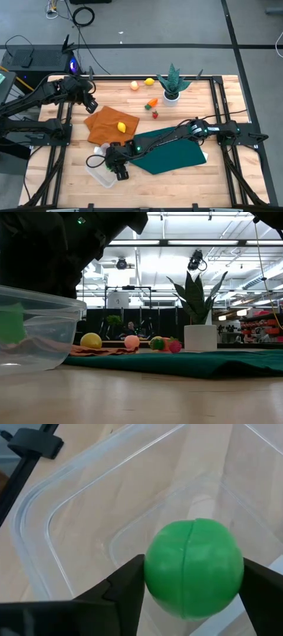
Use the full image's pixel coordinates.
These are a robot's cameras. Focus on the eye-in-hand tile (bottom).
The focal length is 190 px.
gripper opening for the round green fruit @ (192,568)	4.6cm
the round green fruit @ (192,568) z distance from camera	7.7cm
